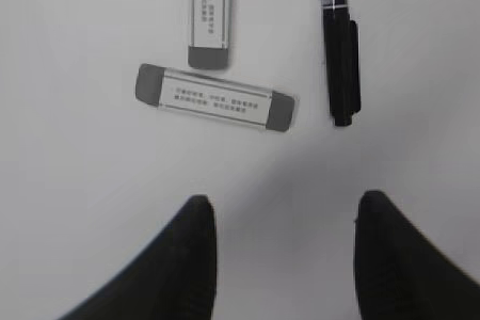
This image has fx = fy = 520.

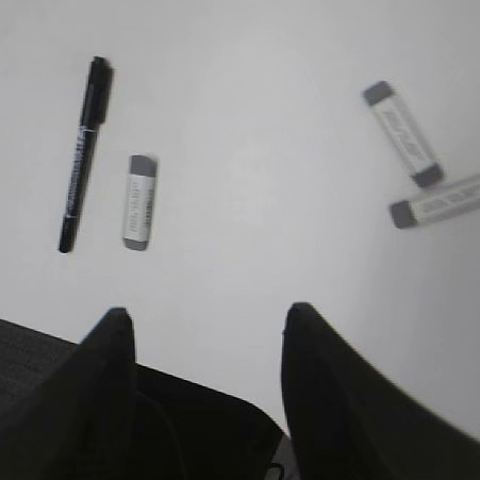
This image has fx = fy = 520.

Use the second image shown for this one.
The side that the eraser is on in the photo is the right.
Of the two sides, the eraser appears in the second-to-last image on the left.
